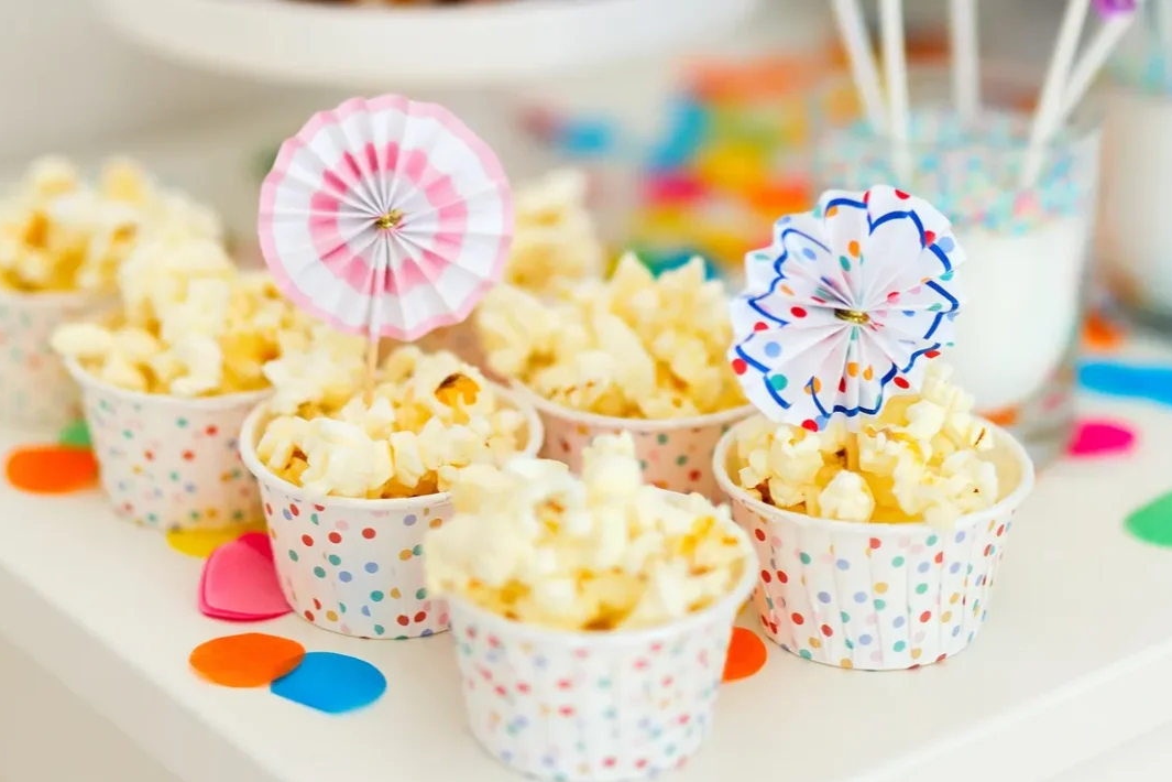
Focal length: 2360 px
> Check whether the width of the paper flower pinwheel located at (846,307) is under 29 mm. Reply YES or NO.
NO.
> Work out how far the paper cup rim located at (879,528) is from the glass of milk located at (997,250). Roughly is fine. Use a full sentence.
The real-world distance between the paper cup rim located at (879,528) and the glass of milk located at (997,250) is approximately 106 mm.
> How far should the jaws open to grab the white drinking straw located at (1094,61)? Roughly is fine. Use a full sentence.
The span of the white drinking straw located at (1094,61) from edge to edge is 6 mm.
> The white drinking straw located at (1094,61) vs the polka dot paper cup located at (877,575), which is nearer the lens? Use a full sentence.
Checking the white drinking straw located at (1094,61) against the polka dot paper cup located at (877,575), the one with less depth is the polka dot paper cup.
> Which one's nearer, the paper cup rim located at (879,528) or the glass of milk located at (997,250)? Use a full sentence.
Checking the paper cup rim located at (879,528) against the glass of milk located at (997,250), the one with less depth is the paper cup rim.
